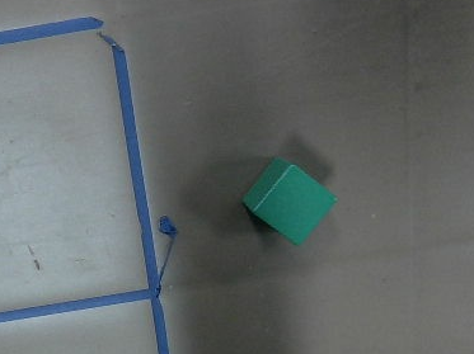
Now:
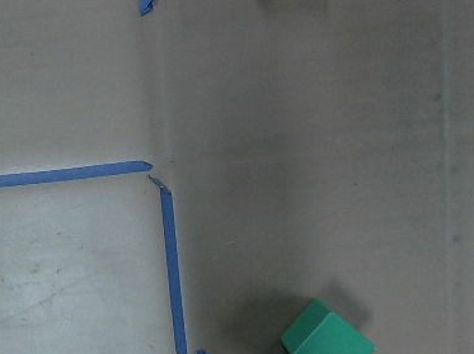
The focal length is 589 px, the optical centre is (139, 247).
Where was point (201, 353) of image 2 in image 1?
[164, 219]
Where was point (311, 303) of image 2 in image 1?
[273, 160]
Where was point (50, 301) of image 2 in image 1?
[6, 174]
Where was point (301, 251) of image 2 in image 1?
[261, 108]
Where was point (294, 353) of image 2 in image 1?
[254, 209]
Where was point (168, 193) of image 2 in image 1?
[121, 51]
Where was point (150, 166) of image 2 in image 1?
[100, 23]
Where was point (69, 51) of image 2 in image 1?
out of view
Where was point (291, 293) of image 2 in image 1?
[252, 153]
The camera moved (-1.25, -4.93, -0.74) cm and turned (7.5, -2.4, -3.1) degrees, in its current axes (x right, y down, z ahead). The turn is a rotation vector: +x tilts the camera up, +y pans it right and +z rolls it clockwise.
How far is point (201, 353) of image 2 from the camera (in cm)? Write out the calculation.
Same point in image 1: (164, 219)
Lens distortion: small
Corrected for the turn = (164, 219) rotated by (-7.5, 2.4, 3.1) degrees = (188, 298)
Disparity in y = 298 − 353 = -55 px
Pixels from centre = 298 − 247 = 51 px
Depth = (focal length × move down − pixels from centre × move ahead) ÷ disparity = (589 × (-4.93) − 51 × (-0.74)) ÷ (-55) = (-2903.77 − (-37.74)) ÷ (-55) = -2866.03 ÷ (-55) = 52.1 cm
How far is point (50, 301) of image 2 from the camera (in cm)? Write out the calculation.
Same point in image 1: (6, 174)
Lens distortion: small
Corrected for the turn = (6, 174) rotated by (-7.5, 2.4, 3.1) degrees = (35, 245)
Disparity in y = 245 − 301 = -56 px
Pixels from centre = 245 − 247 = -2 px
Depth = (focal length × move down − pixels from centre × move ahead) ÷ disparity = (589 × (-4.93) − (-2) × (-0.74)) ÷ (-56) = (-2903.77 − 1.48) ÷ (-56) = -2905.25 ÷ (-56) = 51.9 cm
